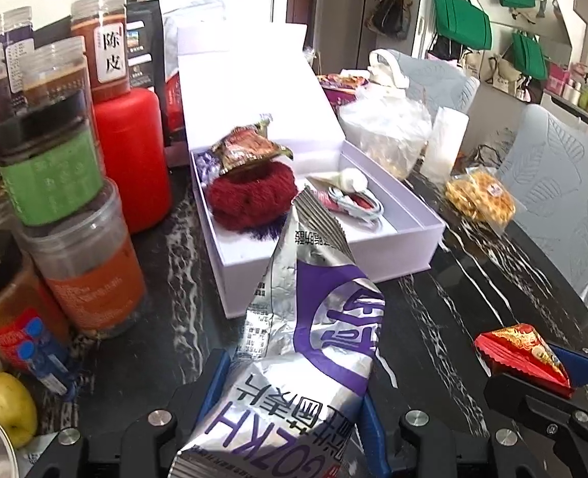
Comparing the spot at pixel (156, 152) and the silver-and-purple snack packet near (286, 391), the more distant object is the spot at pixel (156, 152).
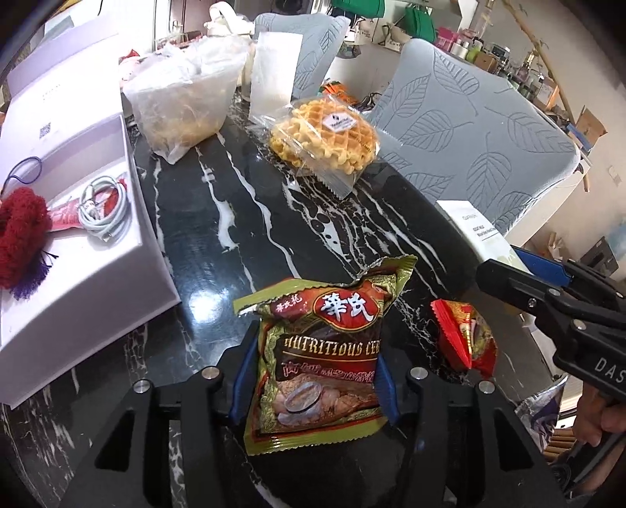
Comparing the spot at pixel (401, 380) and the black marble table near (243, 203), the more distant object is the black marble table near (243, 203).
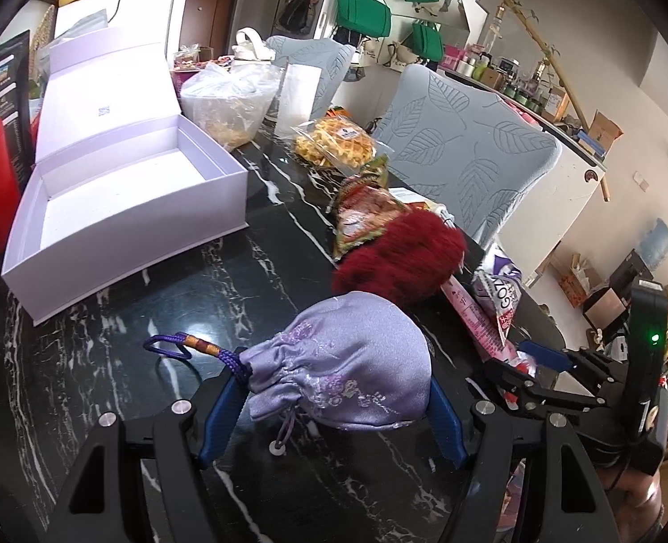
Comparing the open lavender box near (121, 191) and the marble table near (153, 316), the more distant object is the open lavender box.
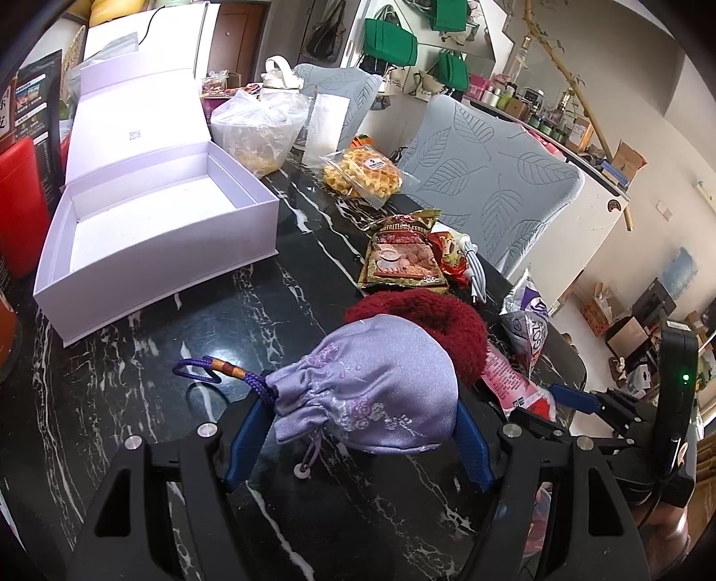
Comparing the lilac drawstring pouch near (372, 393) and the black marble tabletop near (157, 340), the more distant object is the black marble tabletop.
